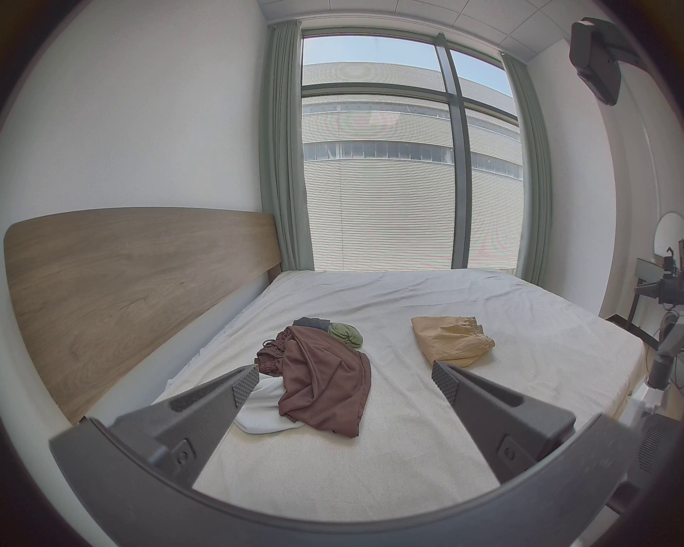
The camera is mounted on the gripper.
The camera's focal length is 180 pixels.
Say the depth of the point at (362,187).

Approx. 146 cm

Say the depth of the point at (388,417).

Approx. 33 cm

Say the depth of the point at (498,262).

Approx. 150 cm

Say the depth of the point at (227,131).

Approx. 78 cm

Say the depth of the point at (355,258).

Approx. 159 cm

Say the depth of the point at (293,396).

Approx. 34 cm

